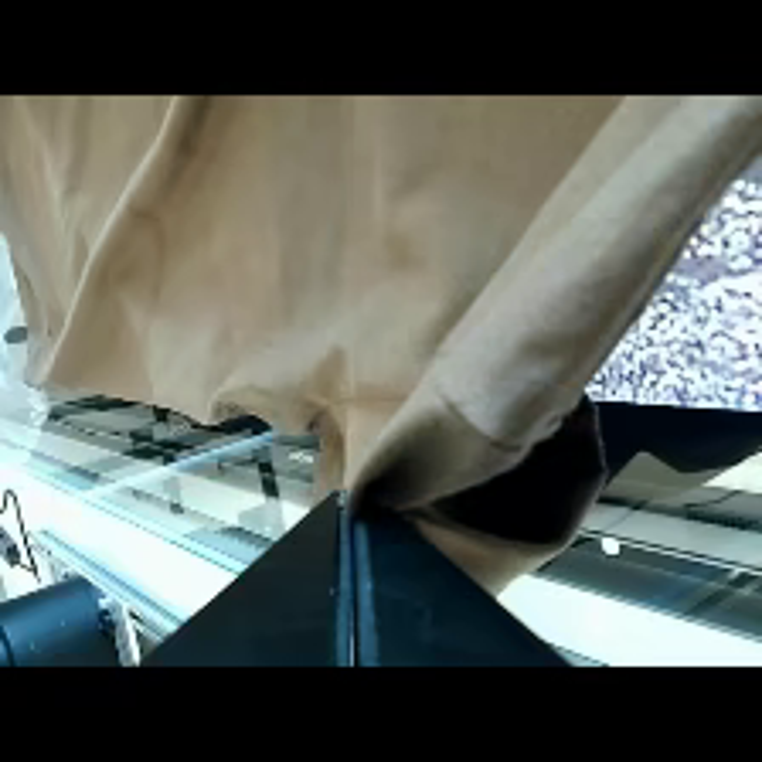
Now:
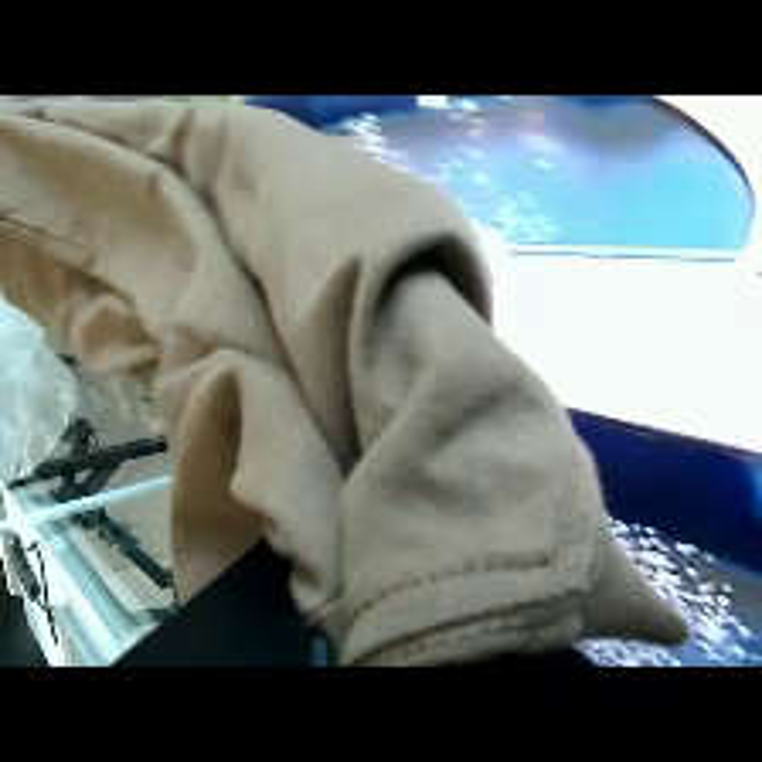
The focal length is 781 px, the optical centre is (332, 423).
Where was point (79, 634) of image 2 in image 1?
[60, 544]
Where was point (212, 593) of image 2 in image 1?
on the gripper
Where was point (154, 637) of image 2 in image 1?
on the gripper
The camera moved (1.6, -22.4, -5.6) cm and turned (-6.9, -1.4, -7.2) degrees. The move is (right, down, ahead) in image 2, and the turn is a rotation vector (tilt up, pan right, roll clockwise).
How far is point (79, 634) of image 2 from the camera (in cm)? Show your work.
In image 1: (60, 544)
Lens distortion: small
Corrected for the turn = (60, 544) rotated by (6.9, 1.4, 7.2) degrees = (77, 416)
Disparity in y = 416 - 634 = -218 px
Pixels from centre = 416 - 423 = -7 px
Depth = (focal length * move down - pixels from centre * move ahead) / disparity = (781 * (-22.4) - (-7) * (-5.6)) / (-218) = (-17494.4 - 39.2) / (-218) = -17533.6 / (-218) = 80.4 cm
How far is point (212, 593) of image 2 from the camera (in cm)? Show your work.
In image 1: it moves with the camera, so can't triangulate
Depth: about 11.5 cm
